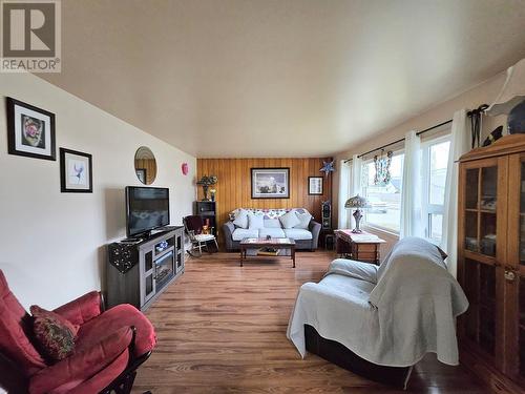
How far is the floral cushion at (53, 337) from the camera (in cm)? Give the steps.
Opposite edges: (53, 311), (53, 362)
Actual span: about 27.9 cm
Apparent span = 362 - 311 = 51 px
Focal length: about 230 px
Depth = focal length * actual span / apparent span = 230 * 27.9 / 51 = 125.8 cm
